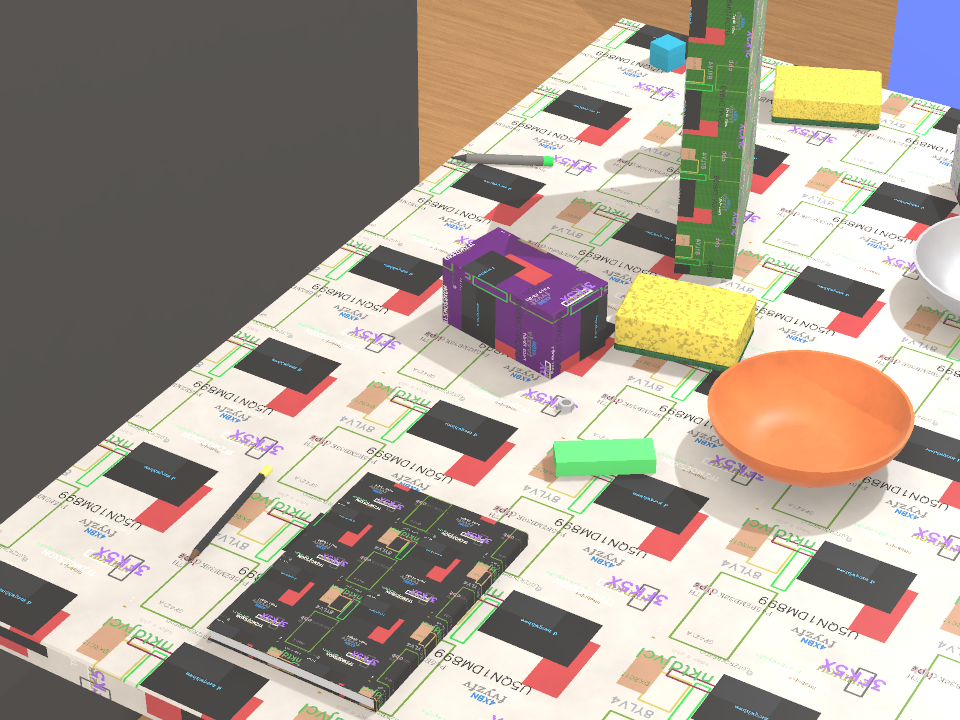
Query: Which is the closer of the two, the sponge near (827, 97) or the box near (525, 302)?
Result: The box
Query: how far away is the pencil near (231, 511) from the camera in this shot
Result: 1.9 metres
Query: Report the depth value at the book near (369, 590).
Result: 1.8 metres
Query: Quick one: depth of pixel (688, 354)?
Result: 2.1 metres
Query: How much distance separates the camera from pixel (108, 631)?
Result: 1.8 metres
